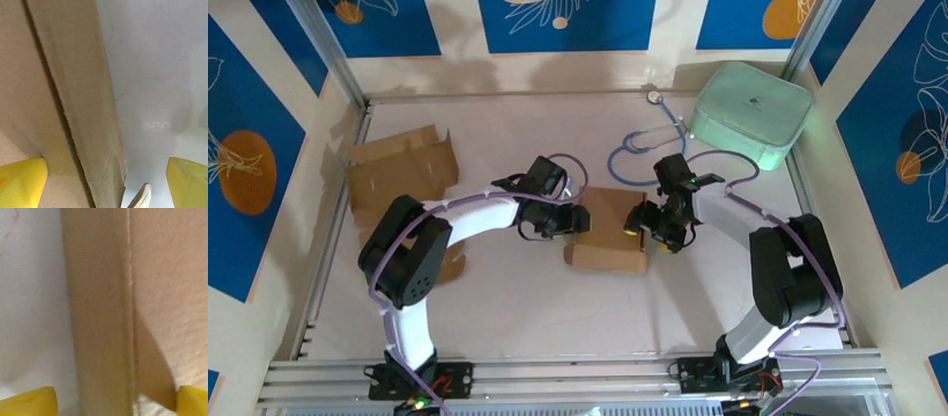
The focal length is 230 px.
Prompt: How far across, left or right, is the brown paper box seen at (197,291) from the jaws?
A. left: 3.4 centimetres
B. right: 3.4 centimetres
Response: B. right: 3.4 centimetres

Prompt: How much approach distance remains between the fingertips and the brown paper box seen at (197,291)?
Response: 2.0 centimetres

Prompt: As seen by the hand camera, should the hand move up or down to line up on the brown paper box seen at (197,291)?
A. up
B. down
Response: A. up

